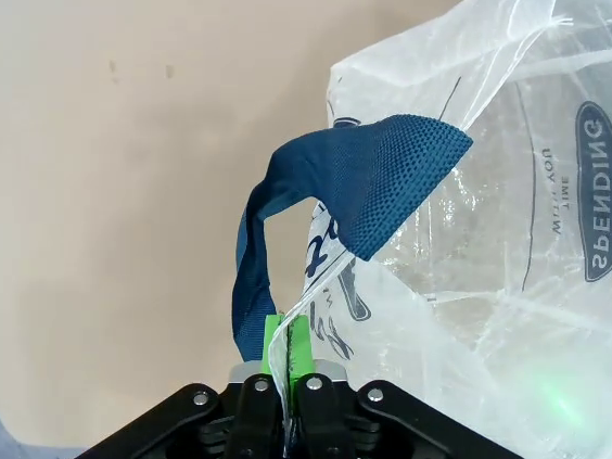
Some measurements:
Question: Can you estimate how far point [34, 151] is from point [195, 194]?
(A) 4.0cm
(B) 18.2cm
(C) 8.5cm
(D) 1.9cm
Answer: (B)

Question: Looking at this photo, what's the depth of point [122, 302]?
(A) 37.0cm
(B) 22.9cm
Answer: (A)

Question: Need the closer of point [109, 361] and point [21, 130] to the camera.
(A) point [109, 361]
(B) point [21, 130]
Answer: (B)

Question: Compute the depth of point [8, 124] in camera coordinates.
(A) 31.7cm
(B) 14.9cm
Answer: (A)

Question: Let me know the depth of point [195, 194].
(A) 20.1cm
(B) 6.4cm
(C) 35.6cm
(D) 11.4cm
Answer: (C)

Question: I'd like the distance from the camera to point [20, 285].
(A) 35.4cm
(B) 135.3cm
(C) 55.4cm
(D) 86.6cm
Answer: (A)

Question: i need the depth for point [34, 151]
(A) 46.3cm
(B) 32.8cm
Answer: (B)

